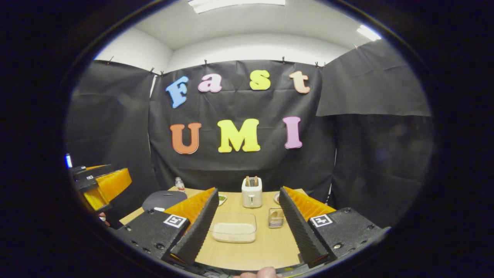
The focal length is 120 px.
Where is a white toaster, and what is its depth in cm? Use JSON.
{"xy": [251, 192], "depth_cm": 66.5}
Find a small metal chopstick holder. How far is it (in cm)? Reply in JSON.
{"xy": [275, 217], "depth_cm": 47.7}
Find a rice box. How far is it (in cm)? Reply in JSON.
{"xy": [233, 227], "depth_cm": 48.2}
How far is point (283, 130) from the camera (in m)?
1.049
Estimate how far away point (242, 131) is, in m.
1.059
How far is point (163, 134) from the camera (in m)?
0.968
